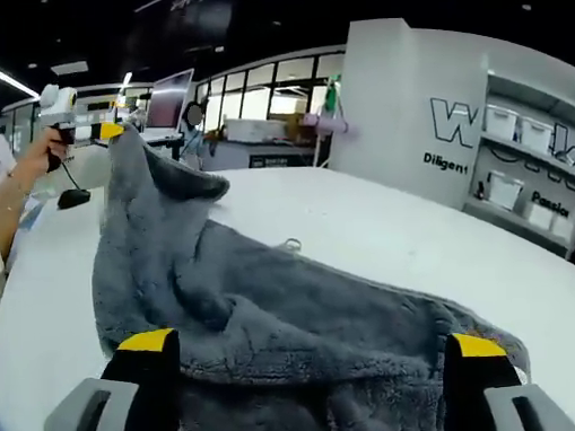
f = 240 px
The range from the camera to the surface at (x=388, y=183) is 2.5 m.
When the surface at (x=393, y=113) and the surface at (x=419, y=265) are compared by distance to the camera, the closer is the surface at (x=419, y=265).
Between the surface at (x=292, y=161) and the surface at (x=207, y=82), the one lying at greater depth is the surface at (x=207, y=82).
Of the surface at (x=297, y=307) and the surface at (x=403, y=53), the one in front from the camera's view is the surface at (x=297, y=307).
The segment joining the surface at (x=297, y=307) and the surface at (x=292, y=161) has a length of 2.6 m.
